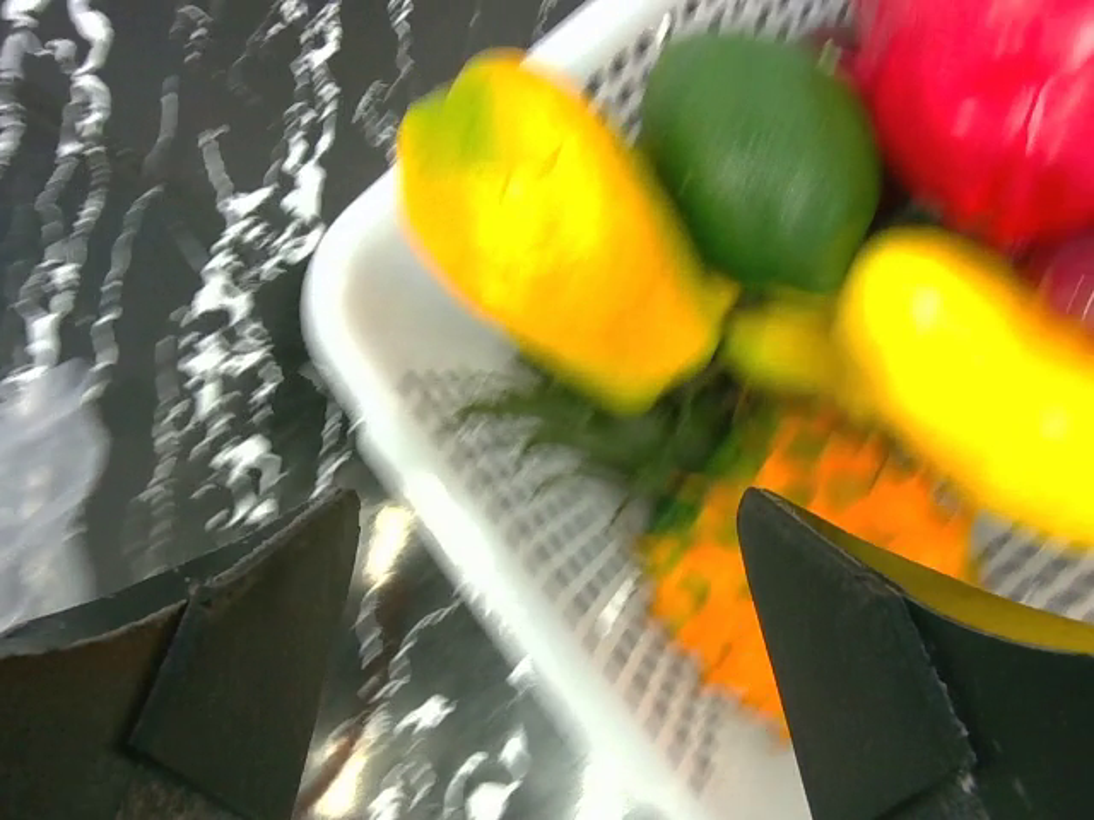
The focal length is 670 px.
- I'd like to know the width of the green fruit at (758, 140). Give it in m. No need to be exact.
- Just about 0.07 metres.
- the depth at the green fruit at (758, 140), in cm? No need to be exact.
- 18 centimetres.
